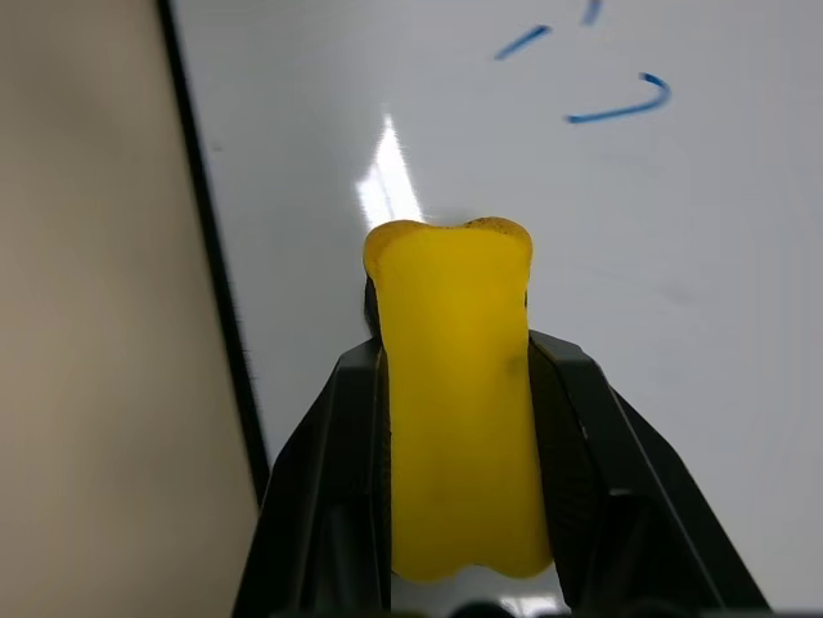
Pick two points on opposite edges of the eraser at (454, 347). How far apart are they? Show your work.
Real span ≈ 5.8 cm
Edge pixels: (447, 226), (468, 565)
Apparent span = √((468 − 447)² + (565 − 226)²) = 340 px
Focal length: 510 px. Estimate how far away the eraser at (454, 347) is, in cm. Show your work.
Distance = focal length × real span ÷ apparent span = 510 × 5.8 ÷ 340 = 8.7 cm
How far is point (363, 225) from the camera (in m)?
0.13
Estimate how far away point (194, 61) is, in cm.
13.9
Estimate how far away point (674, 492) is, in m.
0.06
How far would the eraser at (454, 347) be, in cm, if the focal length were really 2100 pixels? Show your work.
Distance = focal length × real span ÷ apparent span = 2100 × 5.8 ÷ 340 = 35.8 cm
